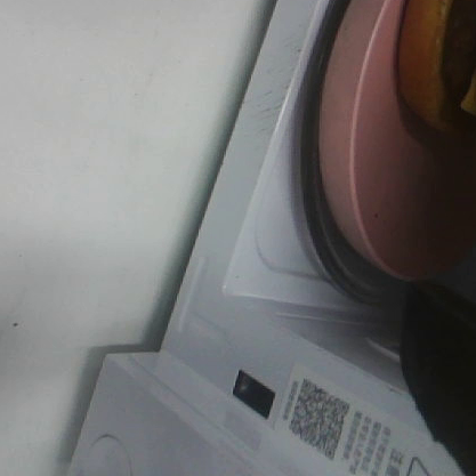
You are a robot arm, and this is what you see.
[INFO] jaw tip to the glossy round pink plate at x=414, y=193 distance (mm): 270
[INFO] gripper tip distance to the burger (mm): 244
